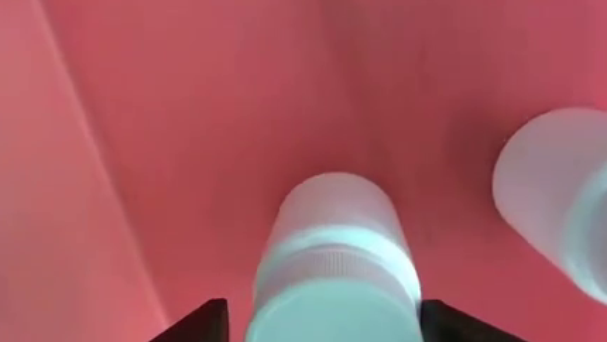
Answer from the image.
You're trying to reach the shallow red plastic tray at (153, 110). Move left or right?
Left.
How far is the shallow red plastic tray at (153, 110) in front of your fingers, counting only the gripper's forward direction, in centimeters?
5.6 cm.
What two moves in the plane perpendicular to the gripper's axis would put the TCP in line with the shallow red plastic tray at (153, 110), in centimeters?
Left by 5.4 cm, up by 4.2 cm.
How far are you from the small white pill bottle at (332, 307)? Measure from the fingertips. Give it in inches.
0.9 in.
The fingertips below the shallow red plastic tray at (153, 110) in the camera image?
Yes.
